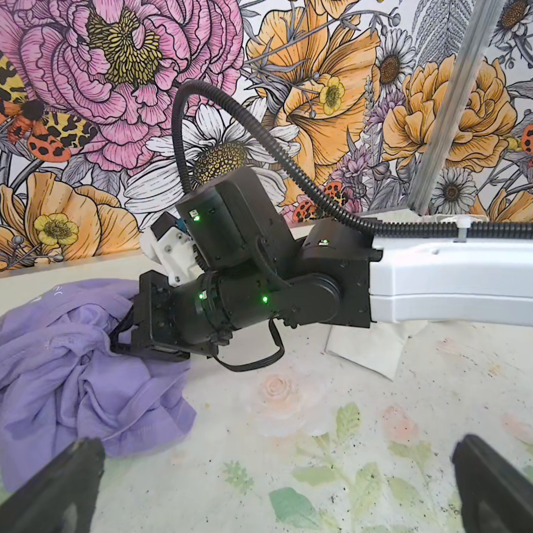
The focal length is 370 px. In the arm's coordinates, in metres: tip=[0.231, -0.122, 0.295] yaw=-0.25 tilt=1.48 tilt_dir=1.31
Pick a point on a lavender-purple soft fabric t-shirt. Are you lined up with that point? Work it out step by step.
Lavender-purple soft fabric t-shirt: pixel (54, 372)
Spot straight below the gripper: below the picture
Gap right in the picture: about -0.186 m
Gap up in the picture: about 0.192 m
Picture right, in the arm's axes = (cos(yaw), sin(yaw)) = (cos(-0.25), sin(-0.25)) = (0.969, -0.247)
Picture up, in the arm's axes = (-sin(yaw), cos(yaw)) = (0.247, 0.969)
Move = gap right * picture right + gap up * picture up = -0.186 * (0.969, -0.247) + 0.192 * (0.247, 0.969) = (-0.133, 0.232) m
Goal = tip + move = (0.231, -0.122) + (-0.133, 0.232) = (0.098, 0.110) m
Distance to move = sqrt((-0.133)^2 + 0.232^2) = 0.267 m
Lined up (within 0.02 m)? 0.267 >= 0.02, so no
